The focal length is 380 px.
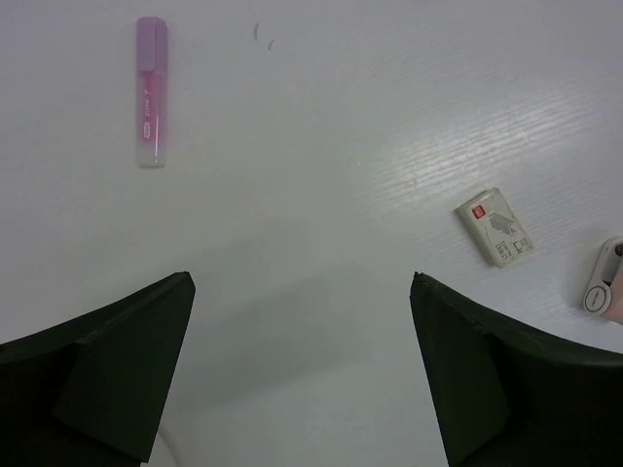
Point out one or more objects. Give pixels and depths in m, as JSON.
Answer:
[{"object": "highlighter", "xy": [151, 92], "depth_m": 0.305}]

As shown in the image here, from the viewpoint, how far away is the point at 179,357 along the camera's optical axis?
324mm

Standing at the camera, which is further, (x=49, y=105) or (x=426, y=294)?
(x=49, y=105)

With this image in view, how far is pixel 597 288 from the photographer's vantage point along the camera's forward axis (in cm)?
28.7

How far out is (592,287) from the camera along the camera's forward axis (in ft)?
0.961

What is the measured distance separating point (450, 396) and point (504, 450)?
1.16 inches

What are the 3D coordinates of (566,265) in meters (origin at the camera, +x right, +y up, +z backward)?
(0.198, -0.025, -0.297)

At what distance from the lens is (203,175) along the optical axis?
1.035 ft

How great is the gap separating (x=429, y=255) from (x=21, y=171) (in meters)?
0.354

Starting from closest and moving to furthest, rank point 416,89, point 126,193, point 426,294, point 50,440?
point 50,440
point 426,294
point 416,89
point 126,193

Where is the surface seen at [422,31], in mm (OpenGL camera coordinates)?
(85, 159, -297)

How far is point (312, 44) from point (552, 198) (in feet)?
0.739

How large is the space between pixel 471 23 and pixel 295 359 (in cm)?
30.3

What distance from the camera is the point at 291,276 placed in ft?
1.029

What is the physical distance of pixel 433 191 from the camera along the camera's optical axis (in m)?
0.302

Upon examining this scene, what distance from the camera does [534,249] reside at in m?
0.299

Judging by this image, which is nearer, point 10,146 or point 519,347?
point 519,347

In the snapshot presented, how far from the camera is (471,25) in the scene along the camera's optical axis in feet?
0.965
